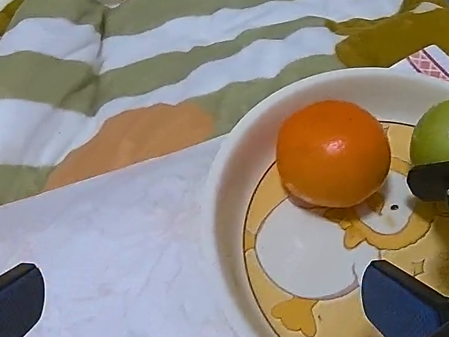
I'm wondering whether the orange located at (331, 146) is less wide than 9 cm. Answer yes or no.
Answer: Yes.
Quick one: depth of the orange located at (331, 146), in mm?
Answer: I'd say 237 mm.
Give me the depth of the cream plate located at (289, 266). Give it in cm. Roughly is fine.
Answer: About 24 cm from the camera.
